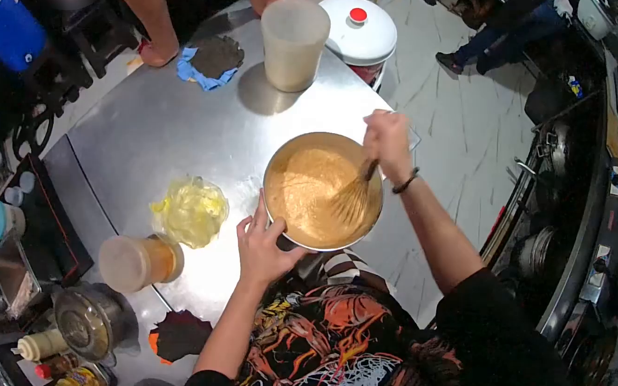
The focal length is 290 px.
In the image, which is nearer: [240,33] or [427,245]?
[427,245]

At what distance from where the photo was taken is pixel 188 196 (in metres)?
0.529

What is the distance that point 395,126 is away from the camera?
36.5 cm

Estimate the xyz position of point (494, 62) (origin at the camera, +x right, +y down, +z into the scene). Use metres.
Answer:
(1.402, -0.903, 1.617)

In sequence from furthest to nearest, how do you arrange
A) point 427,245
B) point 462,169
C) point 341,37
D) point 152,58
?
point 462,169 → point 341,37 → point 152,58 → point 427,245

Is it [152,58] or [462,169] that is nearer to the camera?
[152,58]

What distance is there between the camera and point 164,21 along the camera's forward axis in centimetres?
51.5

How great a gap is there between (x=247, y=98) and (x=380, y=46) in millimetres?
437

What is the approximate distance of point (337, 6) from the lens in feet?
2.264

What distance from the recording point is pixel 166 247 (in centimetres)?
52.9

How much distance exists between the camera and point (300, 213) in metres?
0.586

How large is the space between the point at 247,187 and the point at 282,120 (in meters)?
0.176

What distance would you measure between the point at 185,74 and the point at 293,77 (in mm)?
273

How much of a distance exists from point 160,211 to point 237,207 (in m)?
0.168

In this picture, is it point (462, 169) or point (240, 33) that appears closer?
point (240, 33)

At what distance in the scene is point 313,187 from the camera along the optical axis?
0.602 metres

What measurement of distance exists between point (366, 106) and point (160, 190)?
0.529 m

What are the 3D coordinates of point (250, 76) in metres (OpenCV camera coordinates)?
(-0.138, -0.277, 0.633)

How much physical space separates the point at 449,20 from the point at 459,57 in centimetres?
41.0

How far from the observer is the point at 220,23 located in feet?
2.140

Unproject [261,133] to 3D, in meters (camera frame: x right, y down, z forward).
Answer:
(-0.106, -0.133, 0.622)

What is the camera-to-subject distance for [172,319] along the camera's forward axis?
20.78 inches

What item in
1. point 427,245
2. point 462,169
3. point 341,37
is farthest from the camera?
point 462,169
